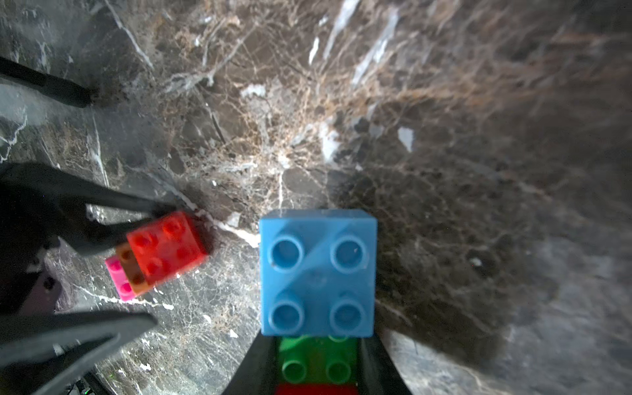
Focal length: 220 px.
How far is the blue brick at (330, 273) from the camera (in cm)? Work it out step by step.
Actual size ≈ 3.5 cm
Edges: (261, 273), (375, 273)
Size in the image = 375 − 261 = 114 px
Depth = focal length × actual size / size in the image = 220 × 3.5 / 114 = 6.8 cm
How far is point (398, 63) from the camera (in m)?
0.077
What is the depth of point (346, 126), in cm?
9.1
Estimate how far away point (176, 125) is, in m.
0.143
